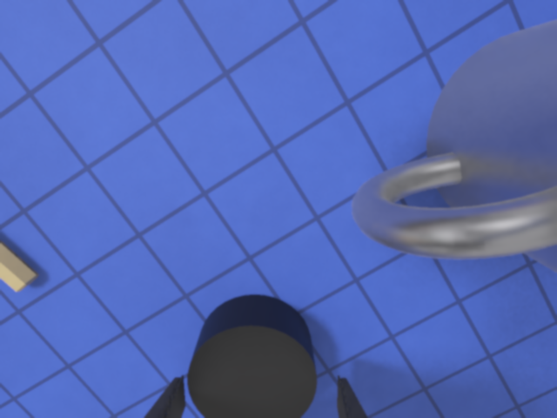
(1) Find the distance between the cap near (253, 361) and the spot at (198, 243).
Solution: 5 centimetres
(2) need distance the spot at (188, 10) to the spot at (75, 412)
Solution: 17 centimetres
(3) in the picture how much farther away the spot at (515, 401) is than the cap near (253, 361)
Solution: 3 centimetres
